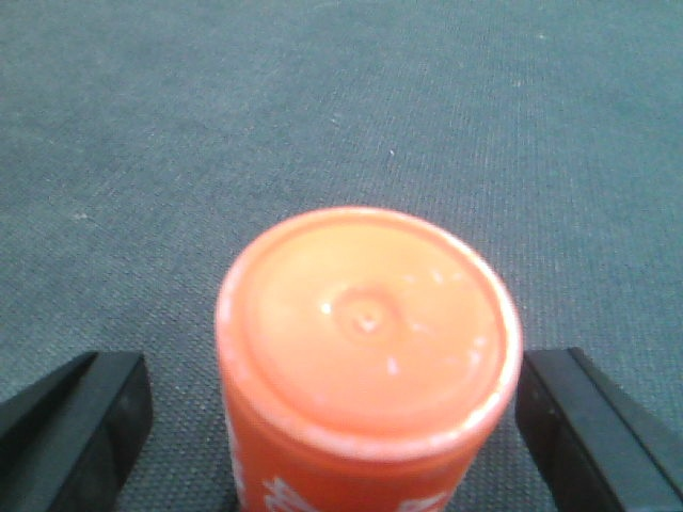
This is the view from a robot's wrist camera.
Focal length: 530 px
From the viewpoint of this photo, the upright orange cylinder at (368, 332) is 8 cm away.
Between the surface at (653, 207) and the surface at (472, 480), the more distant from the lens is the surface at (653, 207).
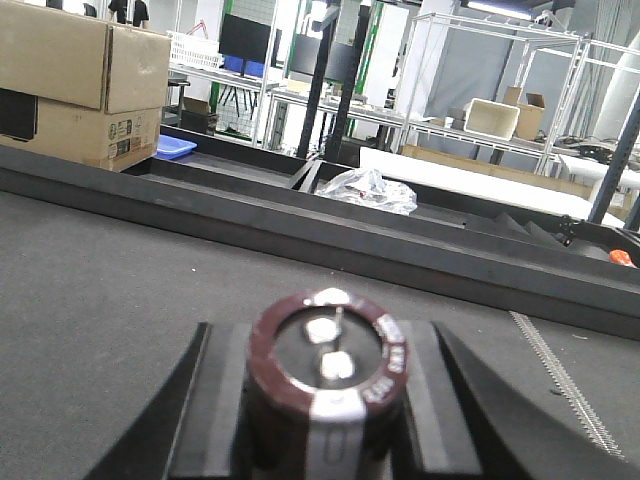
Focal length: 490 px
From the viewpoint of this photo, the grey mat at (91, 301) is 56 cm away.
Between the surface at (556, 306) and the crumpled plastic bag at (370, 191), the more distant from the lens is the crumpled plastic bag at (370, 191).
